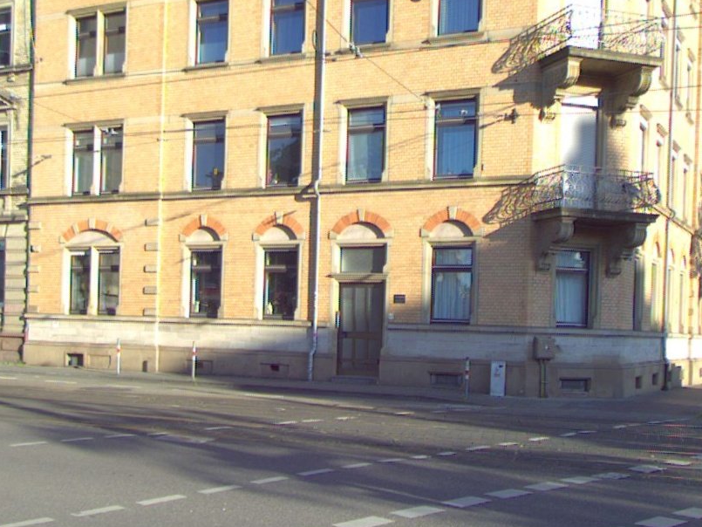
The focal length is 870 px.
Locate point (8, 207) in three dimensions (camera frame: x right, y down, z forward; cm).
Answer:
(-1088, -176, 2671)

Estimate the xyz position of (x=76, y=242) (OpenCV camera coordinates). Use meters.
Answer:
(-8.34, -0.61, 25.70)

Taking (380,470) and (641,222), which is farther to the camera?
(641,222)

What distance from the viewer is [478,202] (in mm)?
21872

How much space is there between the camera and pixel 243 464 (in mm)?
9573

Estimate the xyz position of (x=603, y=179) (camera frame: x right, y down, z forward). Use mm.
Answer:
(6071, -1933, 22198)

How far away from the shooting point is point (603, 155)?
22.3 metres

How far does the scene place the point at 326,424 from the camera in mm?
13944

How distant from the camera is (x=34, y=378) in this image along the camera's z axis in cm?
2320

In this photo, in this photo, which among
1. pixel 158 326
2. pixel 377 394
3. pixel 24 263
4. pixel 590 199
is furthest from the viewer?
pixel 24 263

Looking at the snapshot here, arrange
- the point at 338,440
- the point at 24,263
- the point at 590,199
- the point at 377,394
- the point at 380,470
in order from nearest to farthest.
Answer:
the point at 380,470 → the point at 338,440 → the point at 377,394 → the point at 590,199 → the point at 24,263

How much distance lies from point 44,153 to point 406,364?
13.0 m

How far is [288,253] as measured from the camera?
2607 cm

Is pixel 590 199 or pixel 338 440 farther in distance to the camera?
pixel 590 199

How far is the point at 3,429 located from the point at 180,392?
26.8ft

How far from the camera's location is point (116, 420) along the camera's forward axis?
13336 millimetres

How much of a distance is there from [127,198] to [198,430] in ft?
45.0

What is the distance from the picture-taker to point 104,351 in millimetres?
24941

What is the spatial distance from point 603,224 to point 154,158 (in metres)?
12.2

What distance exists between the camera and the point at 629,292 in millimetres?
22787

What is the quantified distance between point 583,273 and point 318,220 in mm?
6821

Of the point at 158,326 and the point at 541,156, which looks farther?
the point at 158,326

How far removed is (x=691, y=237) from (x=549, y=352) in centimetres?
1159
